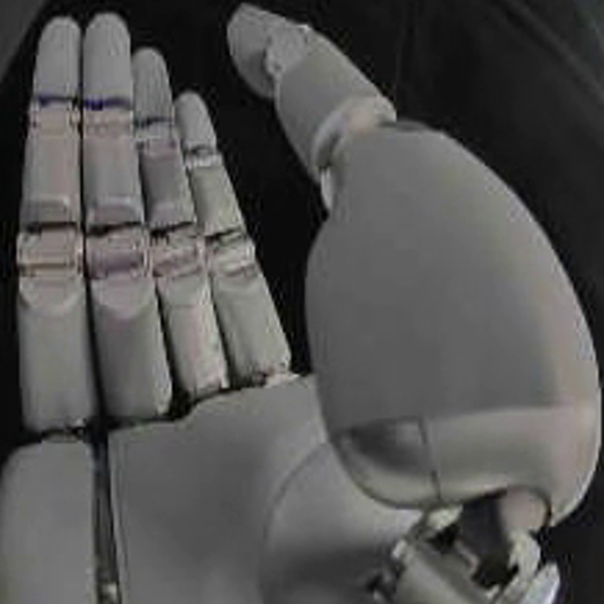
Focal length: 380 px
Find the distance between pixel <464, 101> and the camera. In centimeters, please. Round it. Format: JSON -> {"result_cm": 82}
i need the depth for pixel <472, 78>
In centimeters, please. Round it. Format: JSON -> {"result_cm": 83}
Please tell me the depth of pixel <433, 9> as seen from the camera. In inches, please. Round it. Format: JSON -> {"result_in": 31}
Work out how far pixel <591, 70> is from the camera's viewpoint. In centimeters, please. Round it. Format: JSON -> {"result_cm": 102}
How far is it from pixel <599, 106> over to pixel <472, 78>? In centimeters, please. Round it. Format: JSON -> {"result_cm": 69}
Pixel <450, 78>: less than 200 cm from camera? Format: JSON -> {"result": true}
